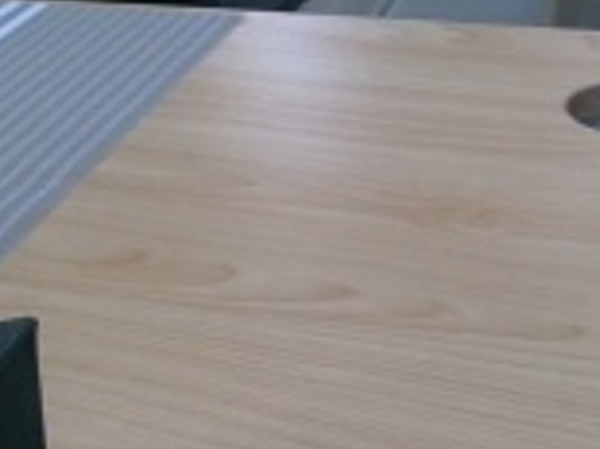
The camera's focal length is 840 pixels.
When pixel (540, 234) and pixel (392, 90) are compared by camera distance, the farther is pixel (392, 90).
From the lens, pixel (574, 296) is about 12.2 inches away.
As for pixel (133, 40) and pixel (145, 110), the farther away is pixel (133, 40).
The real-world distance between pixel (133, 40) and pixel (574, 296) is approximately 13.1 inches.
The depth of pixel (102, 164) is 16.4 inches.
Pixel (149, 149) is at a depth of 16.7 inches.
